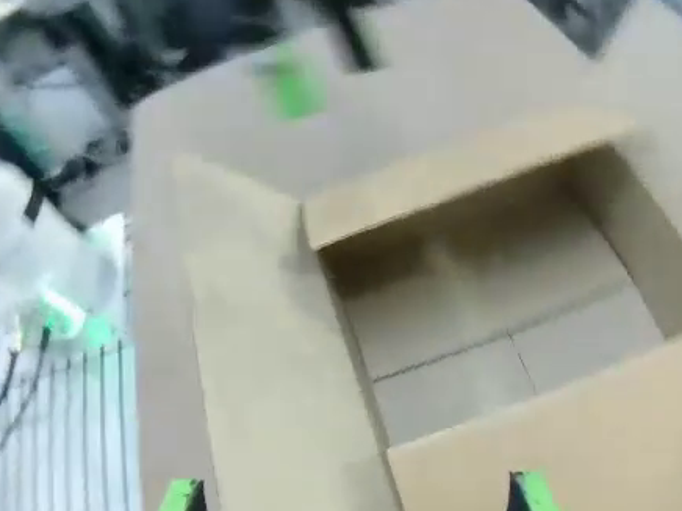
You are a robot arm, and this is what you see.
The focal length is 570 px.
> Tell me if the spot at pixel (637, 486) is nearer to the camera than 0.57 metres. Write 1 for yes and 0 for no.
1
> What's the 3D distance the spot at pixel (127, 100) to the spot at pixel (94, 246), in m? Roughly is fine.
1.58 metres
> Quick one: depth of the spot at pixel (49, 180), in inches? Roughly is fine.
86 inches
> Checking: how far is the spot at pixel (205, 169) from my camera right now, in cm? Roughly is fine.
38 centimetres
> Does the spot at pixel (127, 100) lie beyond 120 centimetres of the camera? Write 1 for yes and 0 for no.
1
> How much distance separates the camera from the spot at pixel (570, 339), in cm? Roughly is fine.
43 centimetres
